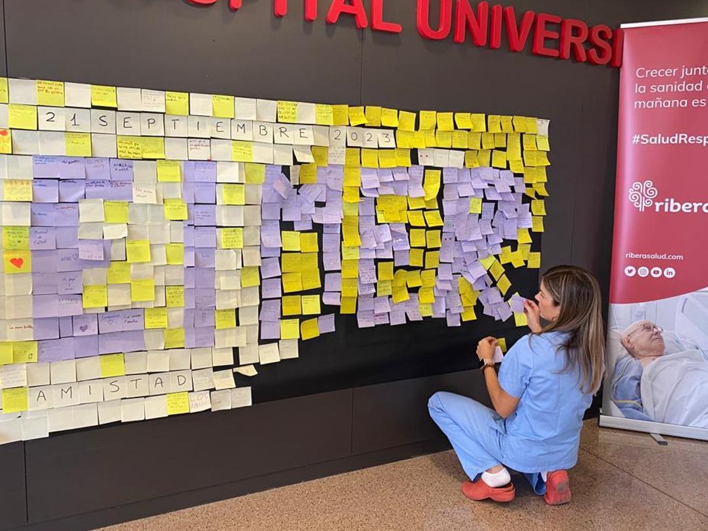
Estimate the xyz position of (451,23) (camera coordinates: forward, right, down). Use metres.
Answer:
(2.68, 0.45, -1.12)

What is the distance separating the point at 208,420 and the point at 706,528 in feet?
6.78

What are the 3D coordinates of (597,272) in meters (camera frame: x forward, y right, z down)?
(3.32, 1.39, 0.04)

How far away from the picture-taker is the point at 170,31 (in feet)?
7.12

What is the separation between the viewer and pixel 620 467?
283cm

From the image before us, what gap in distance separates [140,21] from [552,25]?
199cm

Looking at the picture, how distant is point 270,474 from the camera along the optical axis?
8.46ft

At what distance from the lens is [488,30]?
9.11ft

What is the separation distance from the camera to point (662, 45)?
2.99 meters

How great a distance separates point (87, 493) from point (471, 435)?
62.1 inches

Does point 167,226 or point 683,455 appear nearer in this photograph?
point 167,226

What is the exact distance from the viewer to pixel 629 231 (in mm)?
3112

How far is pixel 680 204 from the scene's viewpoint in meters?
3.03

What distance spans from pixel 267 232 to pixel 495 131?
4.08 ft

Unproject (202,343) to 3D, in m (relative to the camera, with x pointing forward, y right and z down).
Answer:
(2.39, -0.61, 0.31)

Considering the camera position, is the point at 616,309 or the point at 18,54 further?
the point at 616,309

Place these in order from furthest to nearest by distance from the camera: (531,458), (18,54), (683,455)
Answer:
(683,455), (531,458), (18,54)

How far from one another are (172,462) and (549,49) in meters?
2.62

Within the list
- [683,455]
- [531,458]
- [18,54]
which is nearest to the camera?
[18,54]

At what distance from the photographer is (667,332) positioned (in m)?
3.11

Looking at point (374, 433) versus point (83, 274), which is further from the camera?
point (374, 433)

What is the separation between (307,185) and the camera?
97.4 inches

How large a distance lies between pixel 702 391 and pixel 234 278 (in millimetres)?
2521
